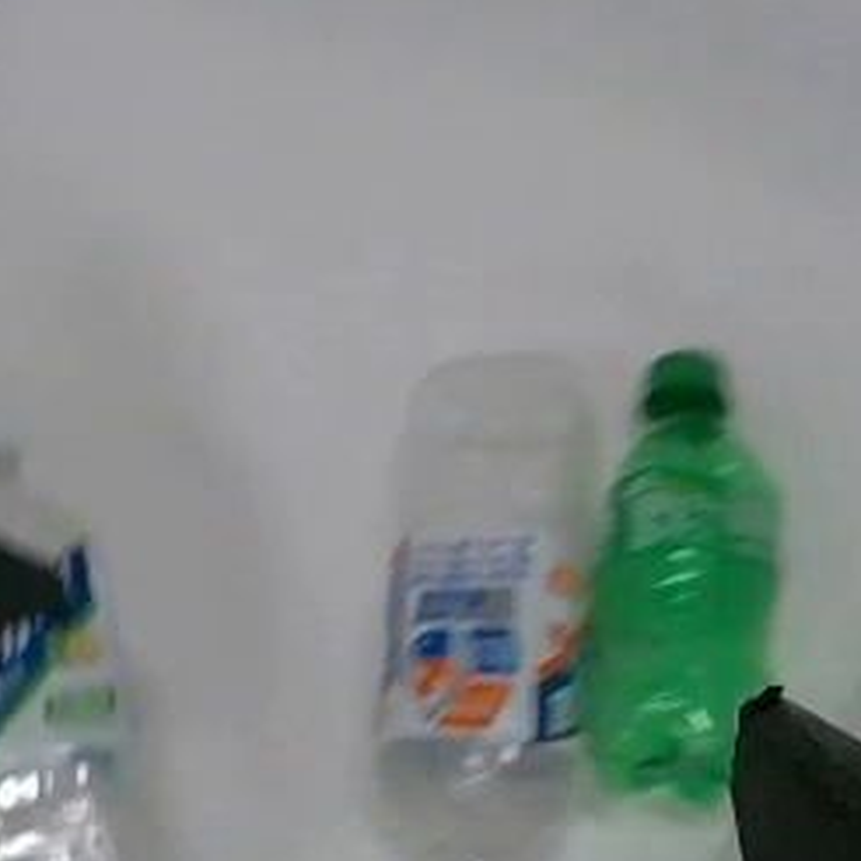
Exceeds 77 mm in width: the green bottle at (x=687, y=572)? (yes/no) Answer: No
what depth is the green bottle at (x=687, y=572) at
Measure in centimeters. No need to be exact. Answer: The green bottle at (x=687, y=572) appears at a camera distance of 43 cm.
